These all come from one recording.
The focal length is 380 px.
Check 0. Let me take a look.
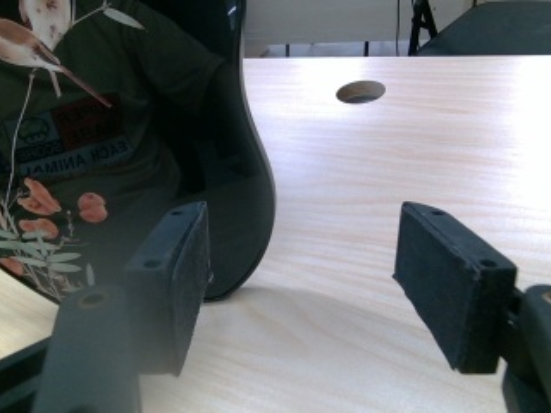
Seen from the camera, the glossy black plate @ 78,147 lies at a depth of 179mm.
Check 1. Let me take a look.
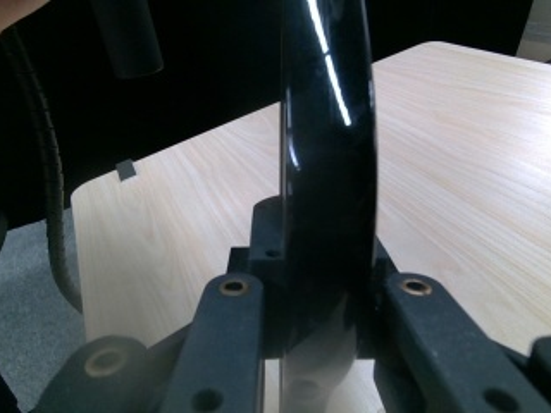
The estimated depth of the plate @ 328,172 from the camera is 66mm.
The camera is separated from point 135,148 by 1044mm.
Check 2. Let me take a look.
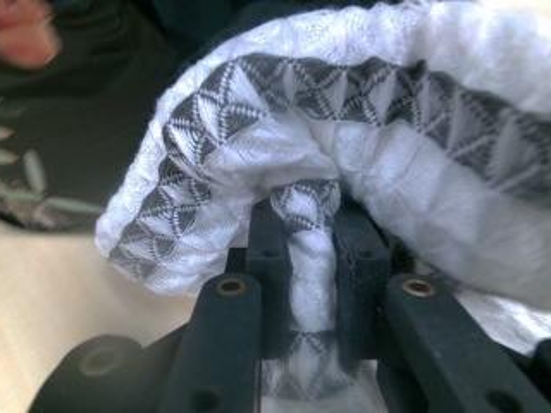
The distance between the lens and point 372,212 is 91mm.
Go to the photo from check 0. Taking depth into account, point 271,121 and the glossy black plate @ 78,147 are 231mm apart.
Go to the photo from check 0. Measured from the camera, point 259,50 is 2108mm away.
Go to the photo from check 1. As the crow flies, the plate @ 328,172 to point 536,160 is 361mm.
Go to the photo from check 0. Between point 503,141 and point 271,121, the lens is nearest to point 503,141.
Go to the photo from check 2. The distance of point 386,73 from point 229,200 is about 46mm.
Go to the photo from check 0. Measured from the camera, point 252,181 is 187mm away.
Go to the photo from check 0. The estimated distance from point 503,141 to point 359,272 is 165mm.
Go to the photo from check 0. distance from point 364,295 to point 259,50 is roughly 2113mm
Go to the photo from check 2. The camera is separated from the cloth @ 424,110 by 79mm.
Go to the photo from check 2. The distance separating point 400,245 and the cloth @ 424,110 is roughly 32mm.
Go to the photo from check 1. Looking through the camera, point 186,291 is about 301mm away.
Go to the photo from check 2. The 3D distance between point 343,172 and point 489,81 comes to 34mm.
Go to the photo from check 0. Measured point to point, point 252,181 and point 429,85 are 268mm apart.
